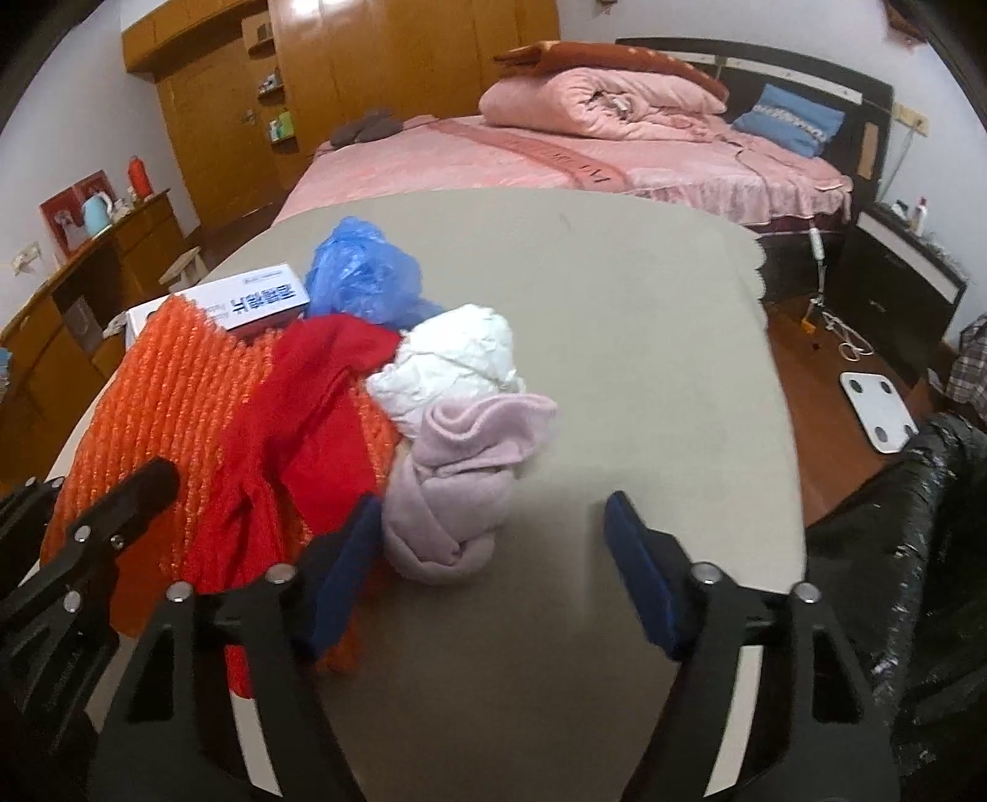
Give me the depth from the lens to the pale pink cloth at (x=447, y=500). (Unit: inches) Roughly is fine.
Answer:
4
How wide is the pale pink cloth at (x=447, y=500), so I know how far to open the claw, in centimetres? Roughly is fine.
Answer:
4
